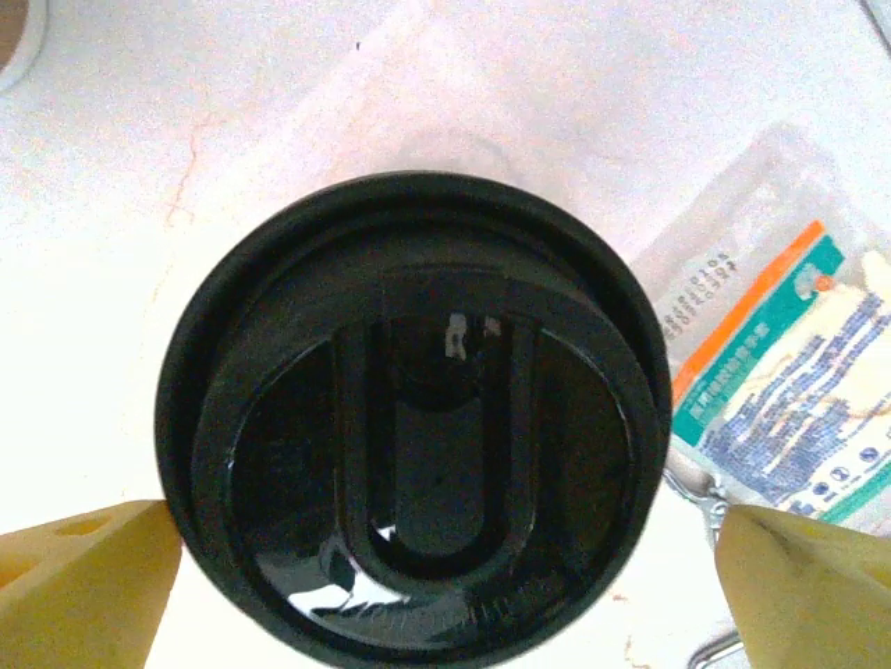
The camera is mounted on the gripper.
On a mirror-reversed display of this view, which side of the printed packet at pixel (788, 377) would the black lid at pixel (418, 420) show up on, right or left? Answer: Right.
To set a cup at the far right of the pair in the image, next to which object should it go, the black lid at pixel (418, 420) or the printed packet at pixel (788, 377)? Answer: The printed packet.
